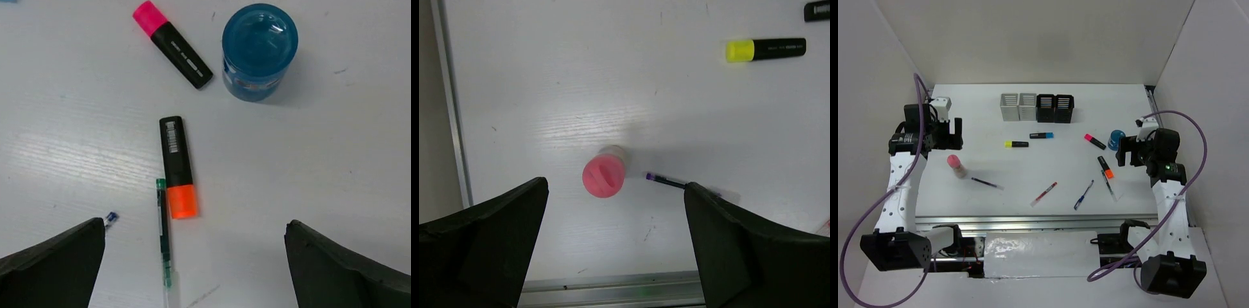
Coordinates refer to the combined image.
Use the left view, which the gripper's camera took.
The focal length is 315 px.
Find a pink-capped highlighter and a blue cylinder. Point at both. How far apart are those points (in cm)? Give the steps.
Pink-capped highlighter: at (172, 44), depth: about 32.2 cm
Blue cylinder: at (259, 52), depth: about 26.3 cm
Offset across the image: about 8.6 cm
Depth offset = 32.2 - 26.3 = 5.9 cm
Total distance = sqrt(offset across the image^2 + depth offset^2) = sqrt(8.6^2 + 5.9^2) = 10.4 cm
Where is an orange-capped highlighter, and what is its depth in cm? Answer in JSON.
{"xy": [180, 178], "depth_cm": 31.6}
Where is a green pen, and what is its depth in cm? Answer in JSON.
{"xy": [164, 245], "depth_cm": 32.1}
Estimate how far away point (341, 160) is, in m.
0.33
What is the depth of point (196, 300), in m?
0.33
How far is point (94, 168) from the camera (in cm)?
33.5
